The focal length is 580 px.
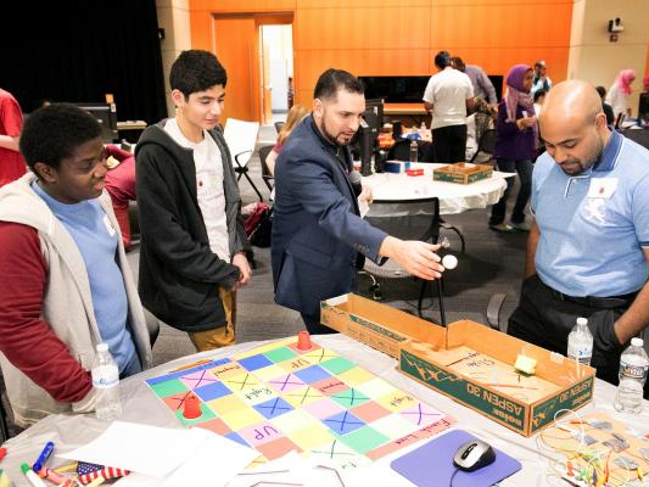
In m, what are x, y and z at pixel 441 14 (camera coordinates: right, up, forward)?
(2.14, 4.19, 10.58)

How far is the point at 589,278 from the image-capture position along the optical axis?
2007 mm

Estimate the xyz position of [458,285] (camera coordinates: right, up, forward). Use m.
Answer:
(1.10, -0.34, 4.75)

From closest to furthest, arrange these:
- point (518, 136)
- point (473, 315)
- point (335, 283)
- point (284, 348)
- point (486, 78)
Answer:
point (284, 348)
point (335, 283)
point (473, 315)
point (518, 136)
point (486, 78)

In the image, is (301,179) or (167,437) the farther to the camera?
(301,179)

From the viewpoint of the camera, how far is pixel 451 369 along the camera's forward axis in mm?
1558

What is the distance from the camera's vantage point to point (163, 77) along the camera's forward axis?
11157 millimetres

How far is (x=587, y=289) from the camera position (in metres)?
2.02

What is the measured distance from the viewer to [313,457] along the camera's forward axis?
4.34 ft

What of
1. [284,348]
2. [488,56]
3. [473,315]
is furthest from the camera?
[488,56]

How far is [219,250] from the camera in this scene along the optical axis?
7.80 ft

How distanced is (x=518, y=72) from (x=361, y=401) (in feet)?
16.3

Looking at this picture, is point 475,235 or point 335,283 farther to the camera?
point 475,235

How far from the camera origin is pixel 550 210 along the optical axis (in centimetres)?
211

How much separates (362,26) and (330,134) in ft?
30.8

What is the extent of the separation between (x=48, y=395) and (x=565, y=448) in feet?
4.56

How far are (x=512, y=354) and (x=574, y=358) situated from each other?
7.8 inches

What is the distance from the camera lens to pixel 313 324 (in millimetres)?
2349

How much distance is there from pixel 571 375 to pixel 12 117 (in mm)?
3728

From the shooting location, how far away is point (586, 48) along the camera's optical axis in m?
9.90

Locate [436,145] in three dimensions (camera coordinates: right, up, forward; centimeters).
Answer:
(142, 124, 735)

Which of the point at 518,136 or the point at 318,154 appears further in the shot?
the point at 518,136

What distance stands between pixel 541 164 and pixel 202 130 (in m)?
1.33
